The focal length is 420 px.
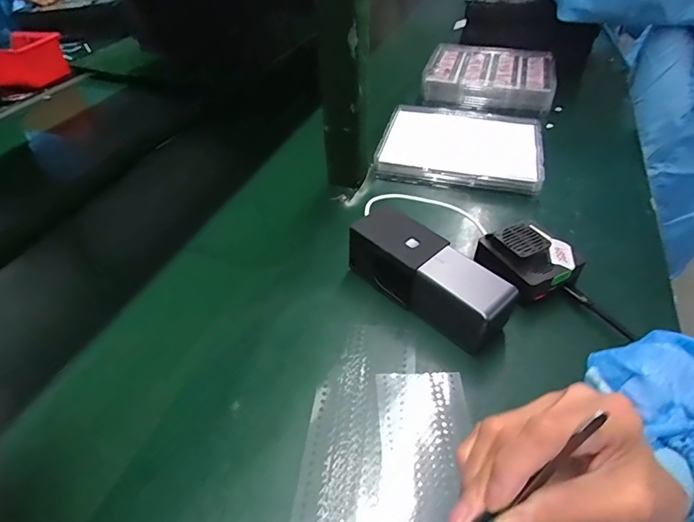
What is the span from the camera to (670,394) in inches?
9.46

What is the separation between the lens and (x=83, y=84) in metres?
0.822

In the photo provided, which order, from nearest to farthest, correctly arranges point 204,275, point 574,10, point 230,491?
point 230,491 < point 204,275 < point 574,10

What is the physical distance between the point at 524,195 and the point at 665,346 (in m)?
0.303

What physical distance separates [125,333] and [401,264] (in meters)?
0.264

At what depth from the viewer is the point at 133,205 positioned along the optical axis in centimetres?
83.7

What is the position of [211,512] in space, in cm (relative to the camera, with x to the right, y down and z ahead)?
(-9.1, 16.9, 28.2)

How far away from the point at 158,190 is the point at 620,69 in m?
0.877

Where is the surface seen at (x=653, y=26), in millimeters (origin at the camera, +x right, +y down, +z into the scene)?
(463, -353, 652)

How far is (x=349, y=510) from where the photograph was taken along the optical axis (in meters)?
0.285

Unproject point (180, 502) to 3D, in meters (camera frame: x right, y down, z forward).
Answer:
(-0.112, 0.162, 0.282)

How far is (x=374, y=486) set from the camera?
0.297 metres

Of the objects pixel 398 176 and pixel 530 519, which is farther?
pixel 398 176

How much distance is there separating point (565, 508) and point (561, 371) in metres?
0.256

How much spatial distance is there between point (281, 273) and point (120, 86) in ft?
2.122

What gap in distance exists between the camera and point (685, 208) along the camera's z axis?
0.776 m

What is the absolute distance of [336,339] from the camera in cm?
39.1

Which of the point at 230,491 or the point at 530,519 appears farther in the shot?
the point at 230,491

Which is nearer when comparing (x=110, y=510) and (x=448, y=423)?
(x=110, y=510)

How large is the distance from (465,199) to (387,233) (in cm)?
19.2

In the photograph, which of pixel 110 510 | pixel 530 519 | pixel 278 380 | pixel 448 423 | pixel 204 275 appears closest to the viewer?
pixel 530 519

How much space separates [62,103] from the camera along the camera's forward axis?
2.683 ft

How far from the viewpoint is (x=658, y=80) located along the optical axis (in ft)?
2.207
